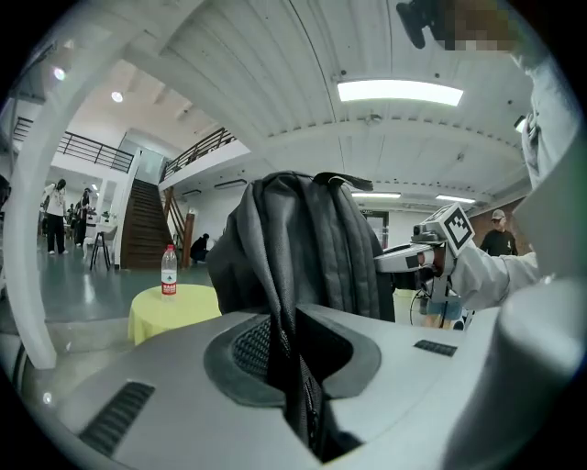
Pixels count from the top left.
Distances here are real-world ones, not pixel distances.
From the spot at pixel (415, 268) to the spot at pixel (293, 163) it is 10.3 ft.
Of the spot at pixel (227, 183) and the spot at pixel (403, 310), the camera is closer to the spot at pixel (403, 310).
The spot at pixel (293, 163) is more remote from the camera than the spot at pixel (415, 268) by 8.8 ft.
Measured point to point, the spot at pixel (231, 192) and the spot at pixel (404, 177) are 15.5 ft apart.
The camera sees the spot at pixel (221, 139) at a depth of 9.4 ft.
